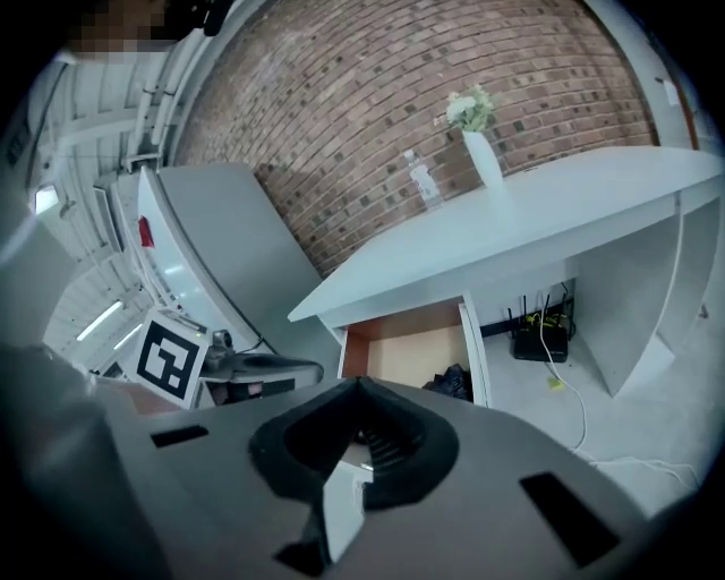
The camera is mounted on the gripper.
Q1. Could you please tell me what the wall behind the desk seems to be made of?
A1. The wall seems to be made of brick.

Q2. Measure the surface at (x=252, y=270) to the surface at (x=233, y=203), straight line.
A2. 32.9 cm

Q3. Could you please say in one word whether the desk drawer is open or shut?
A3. Open

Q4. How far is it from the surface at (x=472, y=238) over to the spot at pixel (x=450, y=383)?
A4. 23.6 cm

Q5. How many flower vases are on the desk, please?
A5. There is one flower vase on the desk.

